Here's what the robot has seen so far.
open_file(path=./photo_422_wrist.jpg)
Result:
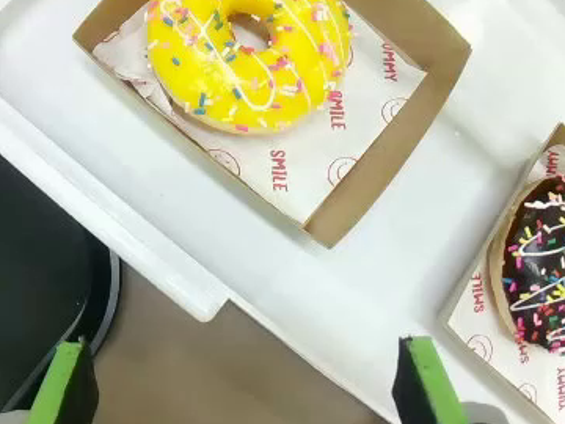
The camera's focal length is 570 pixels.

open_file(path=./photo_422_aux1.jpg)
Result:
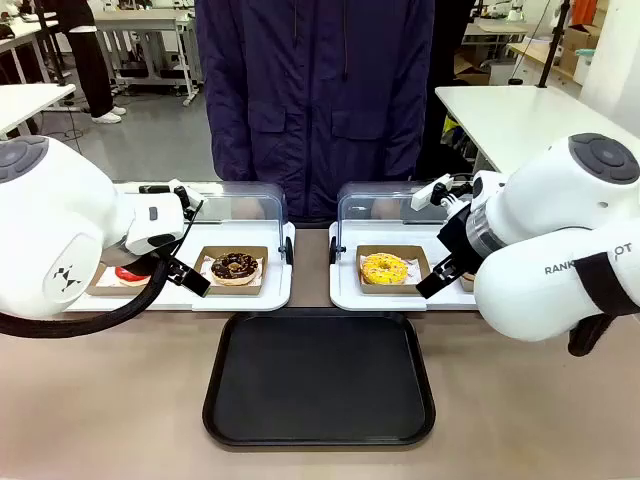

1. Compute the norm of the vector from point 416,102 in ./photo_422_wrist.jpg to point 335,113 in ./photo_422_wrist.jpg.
4.0cm
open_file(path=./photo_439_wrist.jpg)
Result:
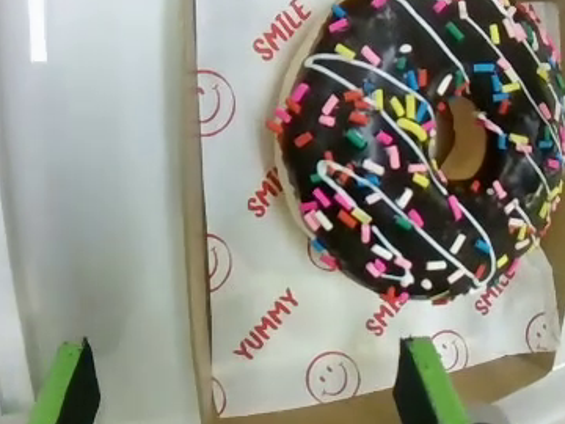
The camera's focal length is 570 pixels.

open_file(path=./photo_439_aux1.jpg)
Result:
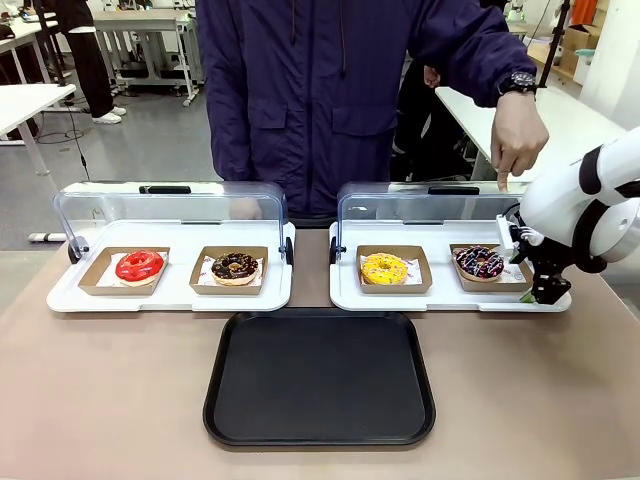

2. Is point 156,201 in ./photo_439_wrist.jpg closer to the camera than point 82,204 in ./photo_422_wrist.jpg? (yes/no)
yes
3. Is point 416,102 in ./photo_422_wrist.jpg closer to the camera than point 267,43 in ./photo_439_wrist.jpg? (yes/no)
no
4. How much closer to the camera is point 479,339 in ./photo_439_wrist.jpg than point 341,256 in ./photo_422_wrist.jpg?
4.1cm
